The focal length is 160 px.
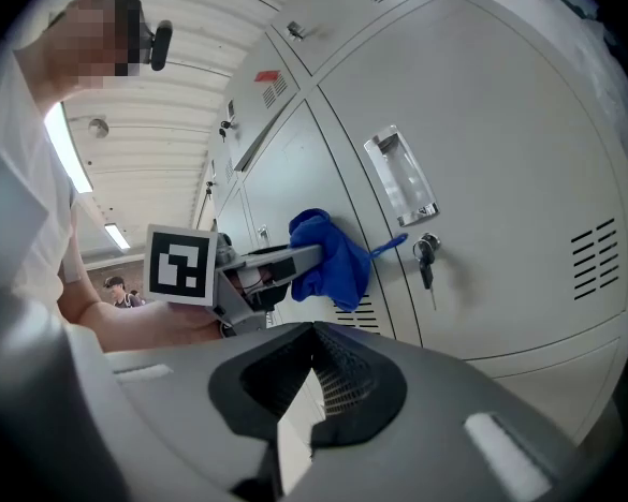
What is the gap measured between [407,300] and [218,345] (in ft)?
0.588

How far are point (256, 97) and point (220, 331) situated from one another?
0.474 m

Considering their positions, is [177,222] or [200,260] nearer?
[200,260]

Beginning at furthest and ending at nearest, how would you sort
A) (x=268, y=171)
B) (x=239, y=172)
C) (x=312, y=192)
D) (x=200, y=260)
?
(x=239, y=172) > (x=268, y=171) > (x=312, y=192) > (x=200, y=260)

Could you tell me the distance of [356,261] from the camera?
0.187 metres

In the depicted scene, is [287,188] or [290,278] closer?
[290,278]

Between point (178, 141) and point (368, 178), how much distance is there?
92.99 inches

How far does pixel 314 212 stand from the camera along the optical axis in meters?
0.211

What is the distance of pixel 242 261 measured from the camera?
0.497 ft

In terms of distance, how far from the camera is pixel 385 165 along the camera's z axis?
153mm

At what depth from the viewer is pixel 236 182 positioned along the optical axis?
1.360 ft

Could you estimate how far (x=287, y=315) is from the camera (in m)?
0.340

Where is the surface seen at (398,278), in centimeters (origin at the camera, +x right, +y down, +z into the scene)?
(9.4, 3.1, 16.7)

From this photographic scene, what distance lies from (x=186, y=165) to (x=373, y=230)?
8.947 feet

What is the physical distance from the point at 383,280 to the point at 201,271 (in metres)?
0.187

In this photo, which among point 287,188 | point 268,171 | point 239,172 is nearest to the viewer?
point 287,188

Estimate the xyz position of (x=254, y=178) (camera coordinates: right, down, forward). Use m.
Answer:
(-0.137, -0.167, 0.341)

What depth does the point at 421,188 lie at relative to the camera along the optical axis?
0.135 meters

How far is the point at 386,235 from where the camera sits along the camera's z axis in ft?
0.553

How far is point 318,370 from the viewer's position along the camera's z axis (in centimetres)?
9.8

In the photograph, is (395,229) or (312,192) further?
(312,192)

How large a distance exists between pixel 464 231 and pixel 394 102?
0.153m

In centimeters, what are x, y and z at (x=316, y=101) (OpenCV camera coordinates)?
(0.3, -22.9, 19.2)
